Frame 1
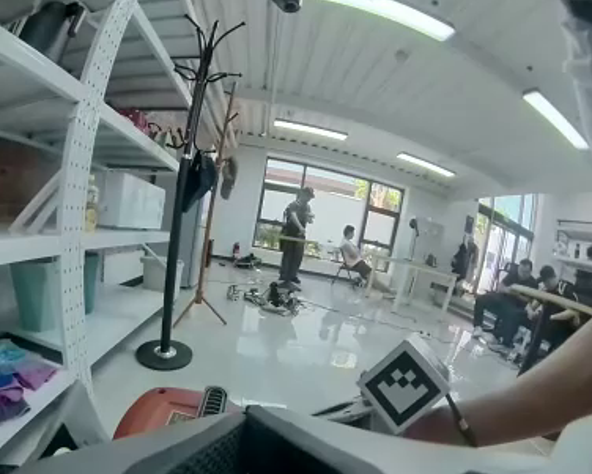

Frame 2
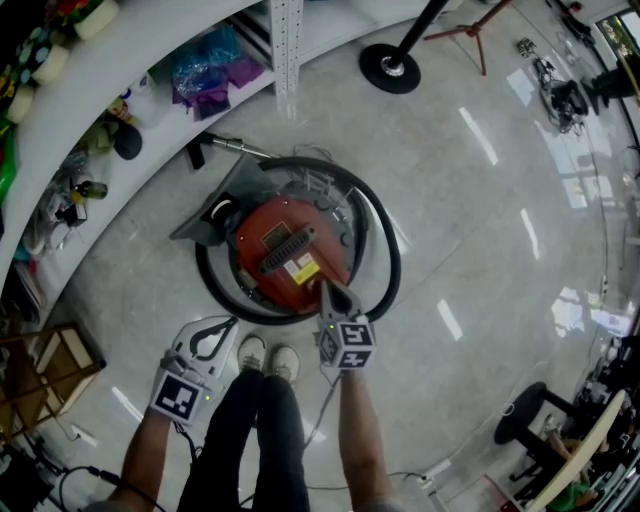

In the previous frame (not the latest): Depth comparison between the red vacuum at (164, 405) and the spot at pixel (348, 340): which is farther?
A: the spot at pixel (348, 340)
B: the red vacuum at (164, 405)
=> A: the spot at pixel (348, 340)
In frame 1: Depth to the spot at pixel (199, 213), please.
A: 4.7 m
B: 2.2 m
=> B: 2.2 m
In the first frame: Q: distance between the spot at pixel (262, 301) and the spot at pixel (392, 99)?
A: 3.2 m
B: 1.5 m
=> A: 3.2 m
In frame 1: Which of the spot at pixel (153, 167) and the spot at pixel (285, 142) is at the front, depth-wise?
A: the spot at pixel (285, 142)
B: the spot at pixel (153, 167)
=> B: the spot at pixel (153, 167)
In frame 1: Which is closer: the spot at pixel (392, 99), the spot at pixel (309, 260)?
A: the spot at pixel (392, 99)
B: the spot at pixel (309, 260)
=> A: the spot at pixel (392, 99)
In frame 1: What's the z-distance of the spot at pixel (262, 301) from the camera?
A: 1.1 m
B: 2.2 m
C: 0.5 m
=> B: 2.2 m
